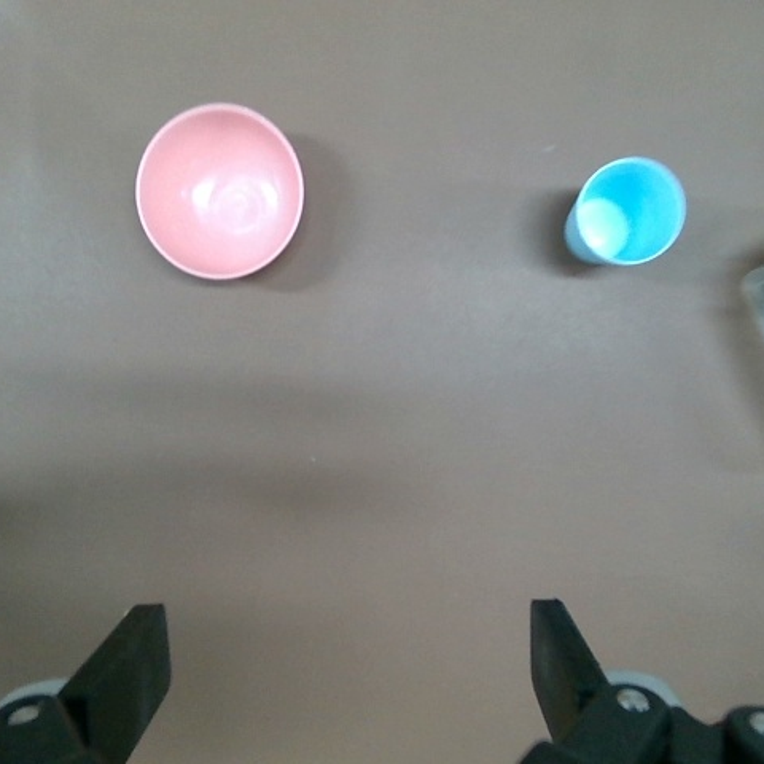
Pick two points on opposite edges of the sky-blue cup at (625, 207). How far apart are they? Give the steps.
Real span ≈ 8.2 cm
Endpoints: (625, 158), (625, 265)
Apparent span = 265 - 158 = 107 px
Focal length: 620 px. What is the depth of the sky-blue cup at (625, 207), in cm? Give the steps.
Distance from the camera = focal length × real span / apparent span = 620 × 8.2 / 107 = 47.5 cm
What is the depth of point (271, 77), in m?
0.524
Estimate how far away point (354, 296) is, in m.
0.536
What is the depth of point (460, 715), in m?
0.563
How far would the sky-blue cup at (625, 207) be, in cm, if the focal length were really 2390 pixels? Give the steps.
Distance from the camera = focal length × real span / apparent span = 2390 × 8.2 / 107 = 183.2 cm
